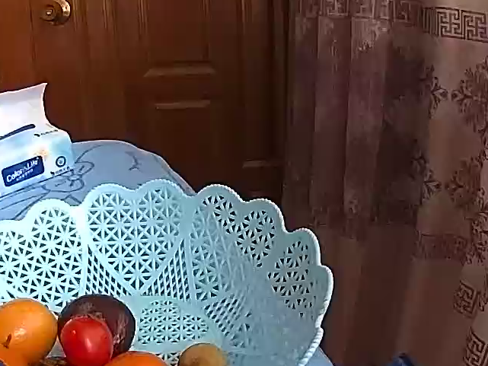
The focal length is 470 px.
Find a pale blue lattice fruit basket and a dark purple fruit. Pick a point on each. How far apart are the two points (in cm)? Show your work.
Pale blue lattice fruit basket: pixel (208, 263), depth: about 30.2 cm
Dark purple fruit: pixel (115, 315), depth: about 24.3 cm
Difference across the image: about 5.6 cm
Depth difference = 30.2 - 24.3 = 5.9 cm
Total distance = sqrt(difference across the image^2 + depth difference^2) = sqrt(5.6^2 + 5.9^2) = 8.1 cm
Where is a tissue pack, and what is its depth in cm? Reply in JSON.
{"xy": [5, 143], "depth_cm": 46.4}
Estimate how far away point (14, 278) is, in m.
0.283
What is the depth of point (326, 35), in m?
0.750
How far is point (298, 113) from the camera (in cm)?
92.9
